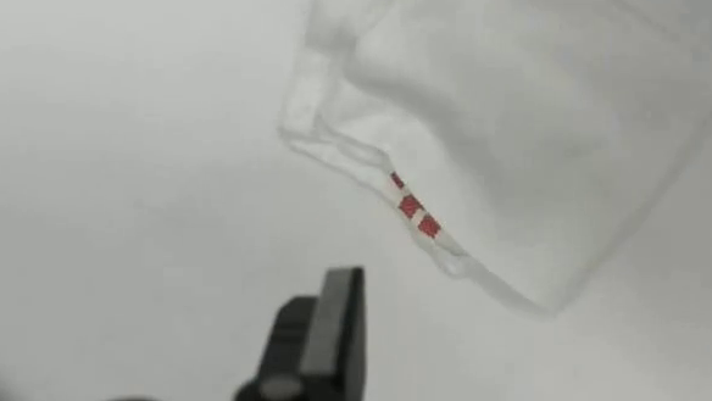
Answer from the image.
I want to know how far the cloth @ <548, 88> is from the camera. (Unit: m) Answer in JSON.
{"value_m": 0.411}
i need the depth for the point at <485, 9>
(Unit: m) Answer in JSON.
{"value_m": 0.403}
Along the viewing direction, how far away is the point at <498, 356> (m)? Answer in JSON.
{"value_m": 0.476}
